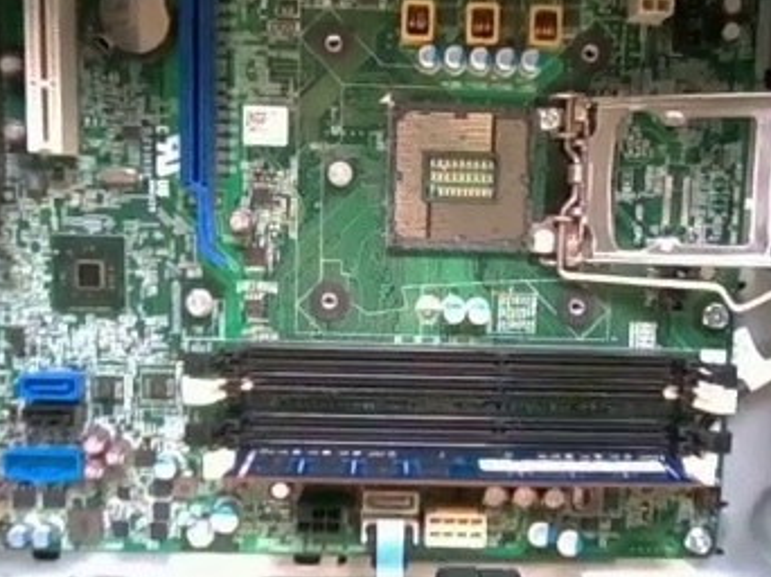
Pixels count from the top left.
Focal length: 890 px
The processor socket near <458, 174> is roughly 1.6 inches across.
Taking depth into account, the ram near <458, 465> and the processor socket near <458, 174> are 3.4 inches apart.
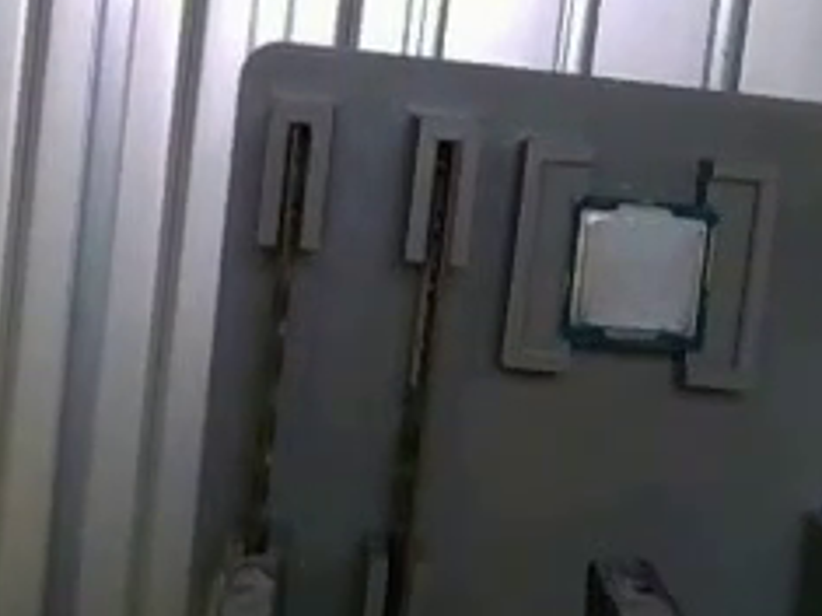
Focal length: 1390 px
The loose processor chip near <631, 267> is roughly 1.4 inches across.
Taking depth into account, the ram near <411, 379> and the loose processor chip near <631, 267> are 2.4 inches apart.
